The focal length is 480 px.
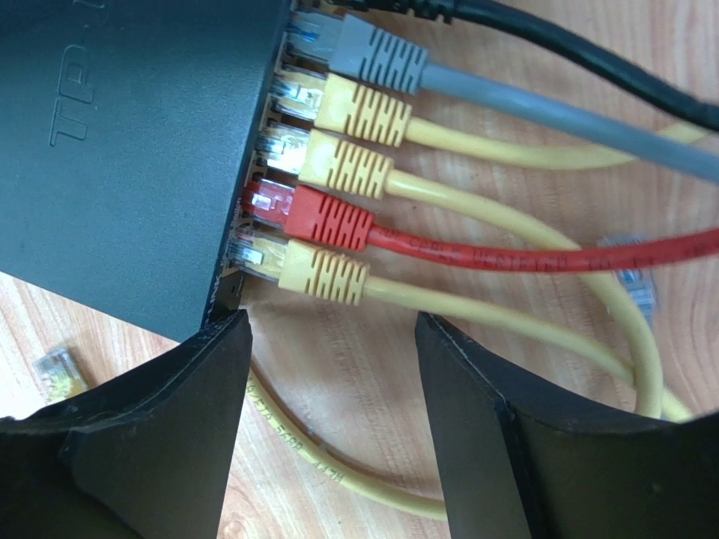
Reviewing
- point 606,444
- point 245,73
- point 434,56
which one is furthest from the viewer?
point 434,56

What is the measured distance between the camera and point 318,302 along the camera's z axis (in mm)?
155

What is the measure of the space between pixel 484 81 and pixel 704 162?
0.063 meters

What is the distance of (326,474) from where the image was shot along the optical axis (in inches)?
6.53

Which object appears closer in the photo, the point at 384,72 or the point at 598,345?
the point at 384,72

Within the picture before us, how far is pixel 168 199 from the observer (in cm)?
12.5

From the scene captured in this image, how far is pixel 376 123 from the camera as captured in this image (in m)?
0.123

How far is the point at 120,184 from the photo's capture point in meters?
0.126

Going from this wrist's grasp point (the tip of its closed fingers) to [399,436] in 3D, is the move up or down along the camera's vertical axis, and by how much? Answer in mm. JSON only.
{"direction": "down", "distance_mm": 39}

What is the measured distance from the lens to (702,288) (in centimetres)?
14.3

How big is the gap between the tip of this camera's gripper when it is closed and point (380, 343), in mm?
18

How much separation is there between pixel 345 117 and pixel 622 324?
98 millimetres

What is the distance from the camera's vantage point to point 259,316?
0.519 feet

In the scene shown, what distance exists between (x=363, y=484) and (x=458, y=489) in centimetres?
6.8

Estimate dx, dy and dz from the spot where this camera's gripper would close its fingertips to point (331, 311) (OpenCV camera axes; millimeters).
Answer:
(-1, -3, 6)

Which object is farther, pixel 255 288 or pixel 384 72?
pixel 255 288

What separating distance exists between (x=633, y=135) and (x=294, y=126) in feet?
0.289

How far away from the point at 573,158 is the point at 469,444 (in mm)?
87

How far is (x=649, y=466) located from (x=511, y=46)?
0.397 ft

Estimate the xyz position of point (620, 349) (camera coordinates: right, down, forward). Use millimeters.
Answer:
(79, 24, 150)

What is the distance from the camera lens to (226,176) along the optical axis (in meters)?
0.122

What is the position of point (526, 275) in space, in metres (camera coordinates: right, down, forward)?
(0.050, 0.002, 0.147)

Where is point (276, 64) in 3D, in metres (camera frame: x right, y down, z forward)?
(-0.021, -0.051, 0.118)

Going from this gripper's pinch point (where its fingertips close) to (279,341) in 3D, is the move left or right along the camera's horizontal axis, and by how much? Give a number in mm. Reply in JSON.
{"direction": "left", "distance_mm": 19}

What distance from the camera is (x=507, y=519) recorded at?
75mm

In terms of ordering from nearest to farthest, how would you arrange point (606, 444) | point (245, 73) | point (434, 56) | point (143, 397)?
point (606, 444)
point (143, 397)
point (245, 73)
point (434, 56)

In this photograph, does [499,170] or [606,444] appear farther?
[499,170]
